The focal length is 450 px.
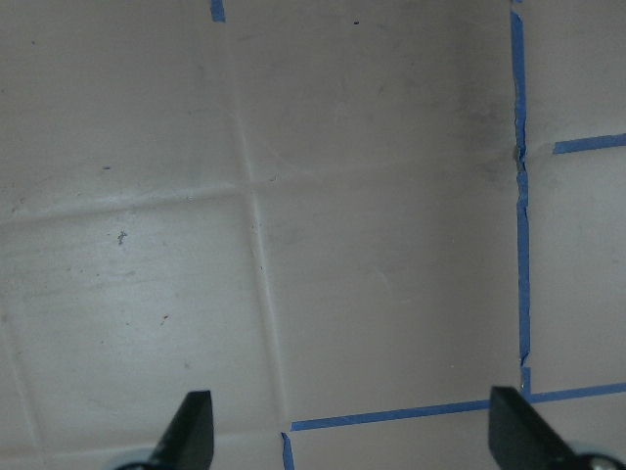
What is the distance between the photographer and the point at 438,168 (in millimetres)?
399

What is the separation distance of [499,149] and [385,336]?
7.77 inches

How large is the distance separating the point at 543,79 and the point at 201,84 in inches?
11.42

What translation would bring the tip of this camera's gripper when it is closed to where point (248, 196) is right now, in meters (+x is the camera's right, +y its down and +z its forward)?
(-0.070, -0.094, 0.243)

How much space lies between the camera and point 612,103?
38.7 cm

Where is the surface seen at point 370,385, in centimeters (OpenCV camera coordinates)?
(5.4, 14.4, 44.0)

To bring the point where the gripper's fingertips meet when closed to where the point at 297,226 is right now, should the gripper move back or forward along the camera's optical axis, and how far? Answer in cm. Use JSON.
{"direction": "forward", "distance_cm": 24.8}

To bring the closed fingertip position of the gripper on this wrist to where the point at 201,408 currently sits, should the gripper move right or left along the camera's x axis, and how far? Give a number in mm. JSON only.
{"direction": "left", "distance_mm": 45}

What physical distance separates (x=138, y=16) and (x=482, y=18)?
0.933 ft

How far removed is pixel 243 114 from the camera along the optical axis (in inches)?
15.33

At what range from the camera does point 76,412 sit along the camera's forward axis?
445 mm

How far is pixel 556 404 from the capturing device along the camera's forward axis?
0.444m

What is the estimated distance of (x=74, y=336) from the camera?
0.429 meters

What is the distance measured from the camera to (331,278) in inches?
16.48

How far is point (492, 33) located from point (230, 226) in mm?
277

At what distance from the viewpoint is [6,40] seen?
1.237ft

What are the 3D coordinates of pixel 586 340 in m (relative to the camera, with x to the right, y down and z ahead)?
(0.259, 0.099, 0.431)

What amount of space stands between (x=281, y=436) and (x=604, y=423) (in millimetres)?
322

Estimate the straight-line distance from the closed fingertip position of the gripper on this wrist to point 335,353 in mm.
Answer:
278

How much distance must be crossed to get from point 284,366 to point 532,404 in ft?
0.808

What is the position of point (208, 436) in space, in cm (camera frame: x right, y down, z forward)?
(-3.3, 6.2, 14.1)

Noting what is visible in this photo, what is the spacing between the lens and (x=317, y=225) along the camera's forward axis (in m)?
0.409
